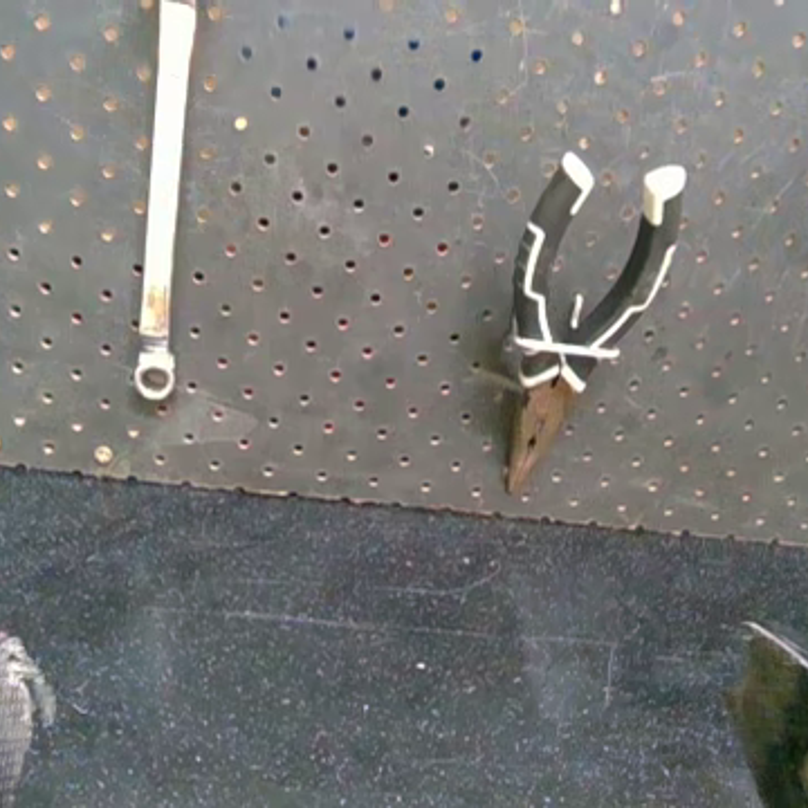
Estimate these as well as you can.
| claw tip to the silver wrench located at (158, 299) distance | 10 inches |
